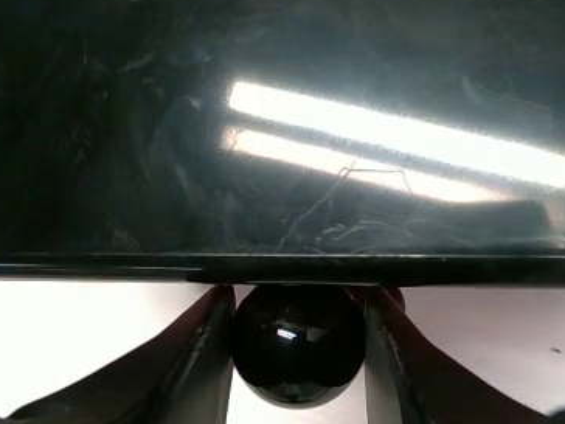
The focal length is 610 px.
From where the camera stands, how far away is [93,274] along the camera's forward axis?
12.9 centimetres

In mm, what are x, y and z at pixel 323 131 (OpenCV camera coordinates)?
(8, -16, 122)

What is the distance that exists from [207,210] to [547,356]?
0.199 m

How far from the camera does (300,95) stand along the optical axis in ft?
0.404

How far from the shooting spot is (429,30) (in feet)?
0.396

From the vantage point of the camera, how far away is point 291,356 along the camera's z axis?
134mm

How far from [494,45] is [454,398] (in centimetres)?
7.3

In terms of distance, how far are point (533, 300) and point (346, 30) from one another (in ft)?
0.614

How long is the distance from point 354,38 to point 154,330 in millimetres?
225

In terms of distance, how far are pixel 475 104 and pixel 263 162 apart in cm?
4.4

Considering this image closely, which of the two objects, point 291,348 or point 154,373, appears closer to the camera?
point 154,373

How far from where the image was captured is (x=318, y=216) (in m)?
0.120

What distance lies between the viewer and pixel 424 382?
8.7cm

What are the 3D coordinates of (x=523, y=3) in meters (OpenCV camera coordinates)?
(0.048, -0.042, 0.119)

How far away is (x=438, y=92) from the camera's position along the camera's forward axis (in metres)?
0.120

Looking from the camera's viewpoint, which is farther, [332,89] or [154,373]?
[332,89]

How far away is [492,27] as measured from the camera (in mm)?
119

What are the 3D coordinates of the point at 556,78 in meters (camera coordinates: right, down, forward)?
(0.054, -0.027, 0.118)

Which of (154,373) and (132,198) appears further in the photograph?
(132,198)

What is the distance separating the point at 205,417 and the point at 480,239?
2.40 inches

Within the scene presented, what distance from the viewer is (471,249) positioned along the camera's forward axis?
11.6cm
